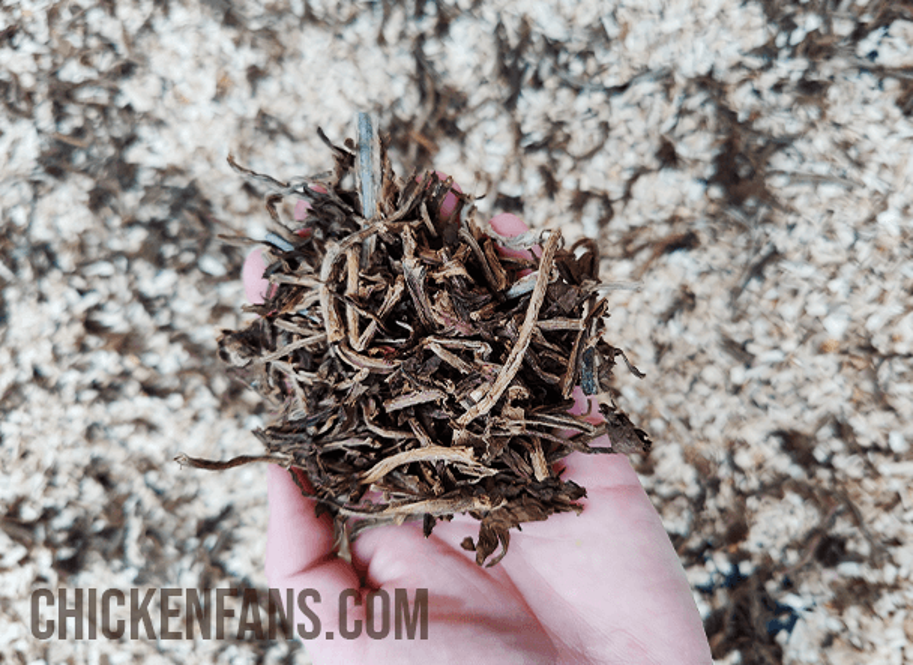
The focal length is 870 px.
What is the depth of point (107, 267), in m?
0.330
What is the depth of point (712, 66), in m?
0.325
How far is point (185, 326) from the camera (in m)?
0.327
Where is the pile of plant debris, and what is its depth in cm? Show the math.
Position in the image: (424, 353)
Edge pixels: (230, 159), (581, 493)
Size in pixels = √((581 - 230)² + (493 - 159)²) = 485 px
Physical size ≈ 13.0 cm
Depth = focal length × physical size / size in pixels = 870 × 13.0 / 485 = 23.3 cm
